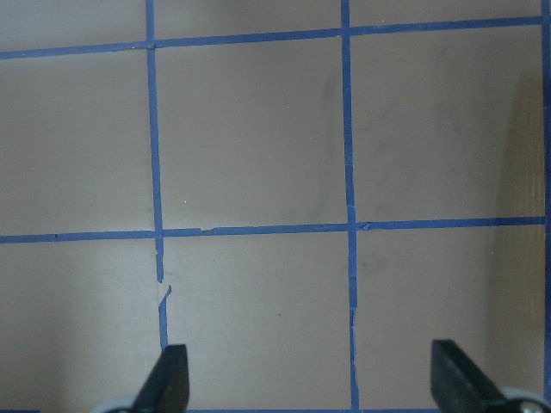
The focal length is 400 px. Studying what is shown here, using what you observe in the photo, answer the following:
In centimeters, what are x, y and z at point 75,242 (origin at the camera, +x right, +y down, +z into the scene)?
(-26.0, 4.4, 51.7)

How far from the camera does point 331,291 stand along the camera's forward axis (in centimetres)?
49.9

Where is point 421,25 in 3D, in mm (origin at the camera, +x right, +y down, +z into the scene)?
(173, -218, 475)

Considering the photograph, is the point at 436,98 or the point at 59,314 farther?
the point at 59,314

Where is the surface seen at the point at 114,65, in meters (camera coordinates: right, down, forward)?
(-0.203, -0.179, 0.501)

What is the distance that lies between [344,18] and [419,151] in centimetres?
18.3

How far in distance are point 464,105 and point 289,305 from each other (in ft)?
1.060

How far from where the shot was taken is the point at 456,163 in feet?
1.578

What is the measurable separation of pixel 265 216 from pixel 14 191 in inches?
12.99

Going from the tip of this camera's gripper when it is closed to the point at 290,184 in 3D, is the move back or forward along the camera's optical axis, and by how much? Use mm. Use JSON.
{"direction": "forward", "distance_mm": 335}

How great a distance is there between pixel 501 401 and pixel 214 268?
423mm

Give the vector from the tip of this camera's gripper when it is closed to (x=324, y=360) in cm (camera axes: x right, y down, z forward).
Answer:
(4.8, 13.4, 34.3)

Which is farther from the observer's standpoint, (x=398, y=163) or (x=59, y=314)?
(x=59, y=314)

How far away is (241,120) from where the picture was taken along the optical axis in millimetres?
495

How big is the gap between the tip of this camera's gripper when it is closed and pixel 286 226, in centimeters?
33.9

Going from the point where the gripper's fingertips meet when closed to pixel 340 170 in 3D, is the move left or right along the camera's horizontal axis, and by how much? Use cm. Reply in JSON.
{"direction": "right", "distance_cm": 6.6}

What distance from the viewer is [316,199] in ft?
1.621

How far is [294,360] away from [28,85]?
0.489 meters

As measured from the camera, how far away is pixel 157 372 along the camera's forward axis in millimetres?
124

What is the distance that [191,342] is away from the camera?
51.4 centimetres

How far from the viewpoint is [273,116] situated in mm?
492

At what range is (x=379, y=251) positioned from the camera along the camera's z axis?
19.39 inches

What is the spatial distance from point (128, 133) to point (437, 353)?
461mm

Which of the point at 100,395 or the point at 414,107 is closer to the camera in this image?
the point at 414,107

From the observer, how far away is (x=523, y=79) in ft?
1.545
